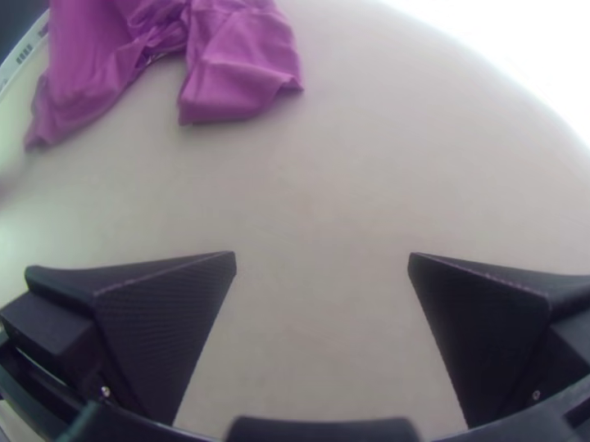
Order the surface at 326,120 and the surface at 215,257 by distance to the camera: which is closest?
surface at 215,257
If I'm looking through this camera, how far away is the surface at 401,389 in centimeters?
19
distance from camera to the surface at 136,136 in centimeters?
27
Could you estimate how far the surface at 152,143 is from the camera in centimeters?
26
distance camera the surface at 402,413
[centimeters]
19
